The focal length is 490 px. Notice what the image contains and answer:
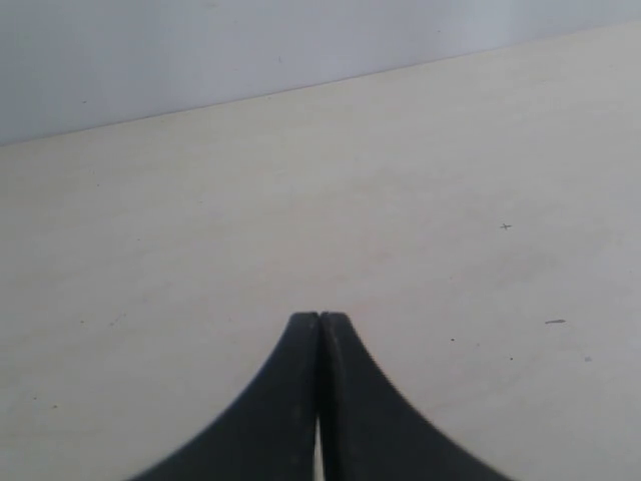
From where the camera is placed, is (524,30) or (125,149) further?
(524,30)

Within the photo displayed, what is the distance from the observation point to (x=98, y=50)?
1.945ft

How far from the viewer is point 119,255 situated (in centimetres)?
42.5

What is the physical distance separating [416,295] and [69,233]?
0.316 m

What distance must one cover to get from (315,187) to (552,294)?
23.2 centimetres

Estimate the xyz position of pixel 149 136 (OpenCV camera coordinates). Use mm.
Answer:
(-208, -100, 609)

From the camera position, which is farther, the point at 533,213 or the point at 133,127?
the point at 133,127

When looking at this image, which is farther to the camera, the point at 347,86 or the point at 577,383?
the point at 347,86

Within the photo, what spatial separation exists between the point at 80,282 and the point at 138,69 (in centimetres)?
32.3

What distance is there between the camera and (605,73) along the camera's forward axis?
67.4 centimetres

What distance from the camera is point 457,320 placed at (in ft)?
1.128

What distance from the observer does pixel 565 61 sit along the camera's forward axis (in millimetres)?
721

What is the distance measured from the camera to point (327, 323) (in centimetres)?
10.9

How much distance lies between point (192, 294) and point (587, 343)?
27.8 centimetres

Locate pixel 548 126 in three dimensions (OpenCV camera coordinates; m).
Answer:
(0.260, -0.103, 0.562)

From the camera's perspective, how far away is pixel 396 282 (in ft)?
1.237

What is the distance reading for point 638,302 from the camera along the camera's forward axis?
0.346 meters

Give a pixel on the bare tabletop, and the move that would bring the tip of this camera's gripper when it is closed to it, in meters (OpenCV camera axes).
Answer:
(199, 251), offset (-0.104, -0.004, 0.304)
